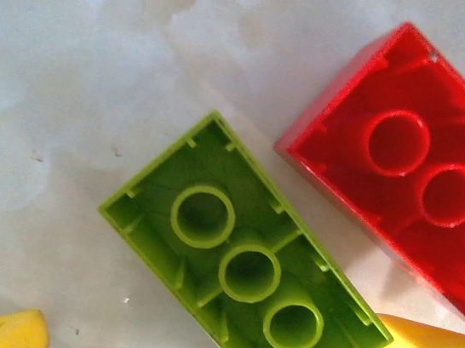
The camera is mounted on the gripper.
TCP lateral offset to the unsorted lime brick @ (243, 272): 0.010 m right
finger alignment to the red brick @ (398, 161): 0.040 m right and 0.050 m up
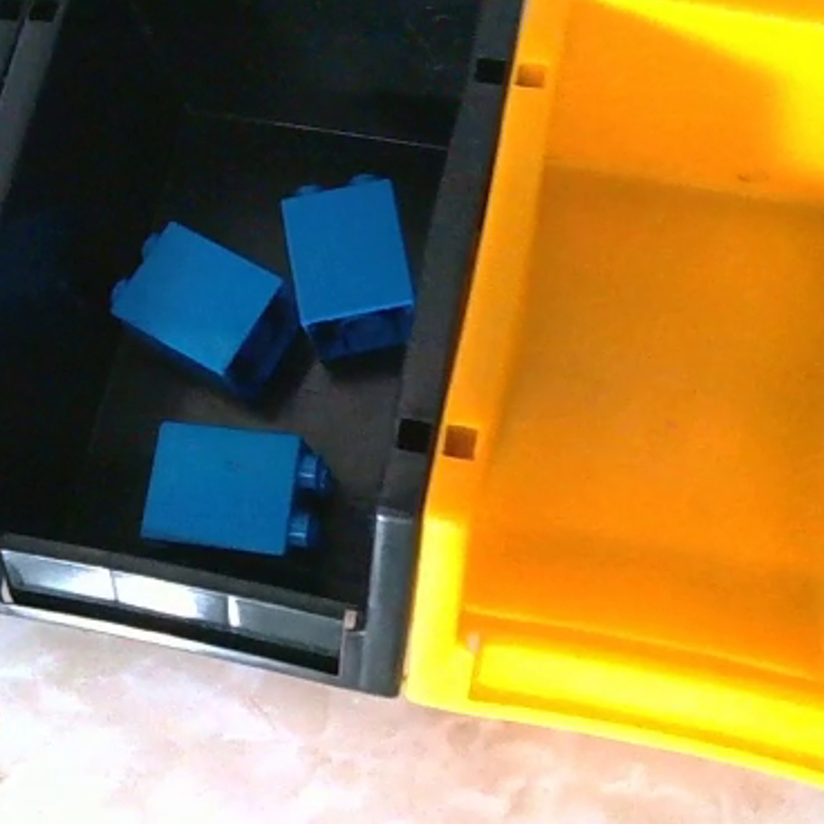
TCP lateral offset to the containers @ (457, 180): 0.010 m right
